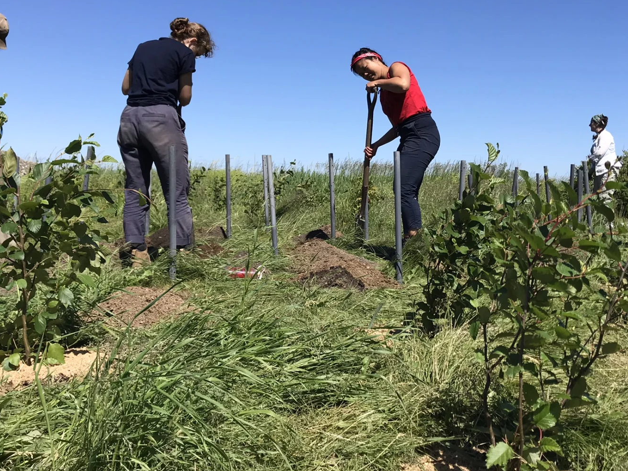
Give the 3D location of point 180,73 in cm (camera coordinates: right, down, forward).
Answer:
(-96, -116, 403)

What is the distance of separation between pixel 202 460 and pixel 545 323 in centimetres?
215

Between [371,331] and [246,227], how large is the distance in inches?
158

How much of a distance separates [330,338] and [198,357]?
0.66m

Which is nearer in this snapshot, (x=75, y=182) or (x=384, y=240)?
(x=75, y=182)

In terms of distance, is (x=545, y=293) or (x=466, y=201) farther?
(x=466, y=201)

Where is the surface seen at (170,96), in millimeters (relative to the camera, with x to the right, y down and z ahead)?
(-1023, -994, 3994)

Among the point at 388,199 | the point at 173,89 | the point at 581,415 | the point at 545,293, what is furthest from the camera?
the point at 388,199

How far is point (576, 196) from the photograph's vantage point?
1.50 meters

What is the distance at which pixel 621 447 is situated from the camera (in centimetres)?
177

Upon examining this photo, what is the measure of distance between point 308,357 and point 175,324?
570mm

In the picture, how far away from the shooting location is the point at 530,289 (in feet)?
5.18

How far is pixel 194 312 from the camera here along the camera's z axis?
2.48 m

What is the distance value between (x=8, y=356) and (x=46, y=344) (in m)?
0.15

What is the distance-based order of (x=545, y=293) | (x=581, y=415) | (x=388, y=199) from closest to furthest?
1. (x=545, y=293)
2. (x=581, y=415)
3. (x=388, y=199)

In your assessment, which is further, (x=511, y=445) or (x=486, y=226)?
(x=486, y=226)

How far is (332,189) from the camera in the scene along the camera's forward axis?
608 cm

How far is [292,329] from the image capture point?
2.48 meters

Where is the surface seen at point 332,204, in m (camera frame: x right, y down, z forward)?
(0.21, -0.34, 6.10)

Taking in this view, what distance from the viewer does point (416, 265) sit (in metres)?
4.48

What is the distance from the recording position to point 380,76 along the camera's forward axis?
485cm

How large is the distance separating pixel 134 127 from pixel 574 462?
335 cm

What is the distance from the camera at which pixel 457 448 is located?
1930 mm
